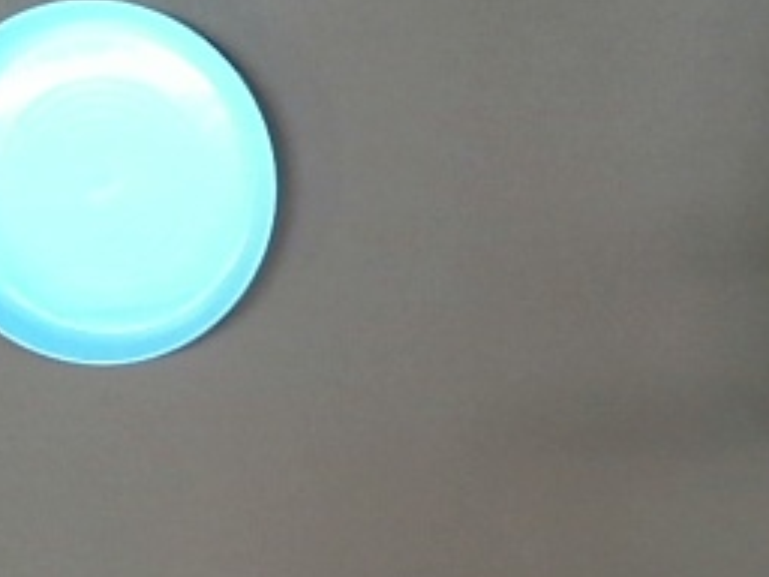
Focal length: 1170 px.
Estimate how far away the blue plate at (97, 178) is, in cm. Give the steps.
Physical span ≈ 18.4 cm
Opposite edges: (97, 1), (97, 365)
Apparent span = 365 − 1 = 364 px
Depth = focal length × physical span ÷ apparent span = 1170 × 18.4 ÷ 364 = 59.1 cm
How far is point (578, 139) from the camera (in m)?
0.597
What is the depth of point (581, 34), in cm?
58.7
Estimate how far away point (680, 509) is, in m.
0.633
